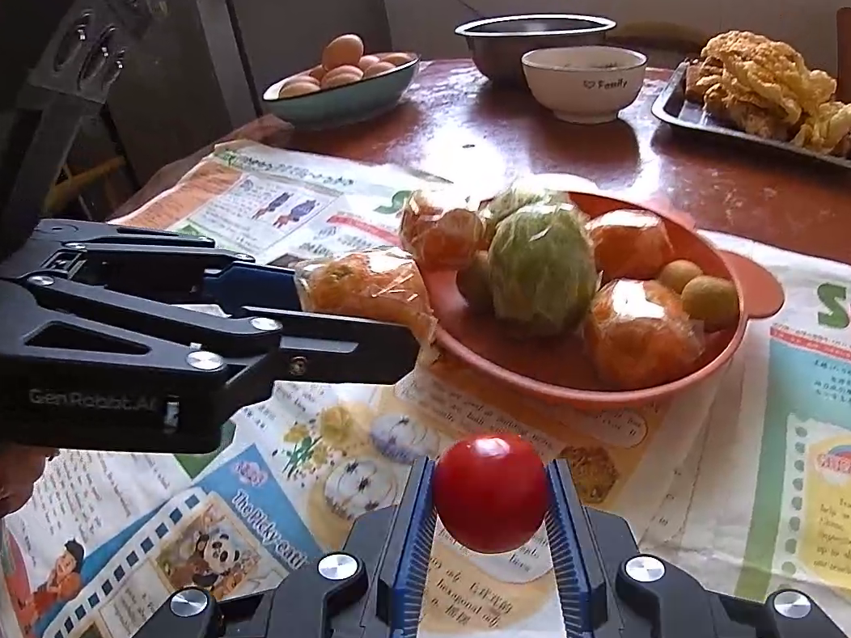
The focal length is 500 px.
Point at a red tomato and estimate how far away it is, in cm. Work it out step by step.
Location: (488, 484)
Endpoints: (485, 436), (496, 552)
Size in the image = √((496 - 485)² + (552 - 436)²) = 117 px
Actual size ≈ 2.8 cm
Depth = focal length · actual size / size in the image = 500 · 2.8 / 117 = 12.0 cm
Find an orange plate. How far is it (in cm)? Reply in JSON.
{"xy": [556, 371], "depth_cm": 19.8}
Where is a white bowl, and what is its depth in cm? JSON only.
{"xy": [586, 83], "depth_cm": 36.2}
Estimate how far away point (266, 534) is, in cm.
16.1
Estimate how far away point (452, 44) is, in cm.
114.7
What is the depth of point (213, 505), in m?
0.17
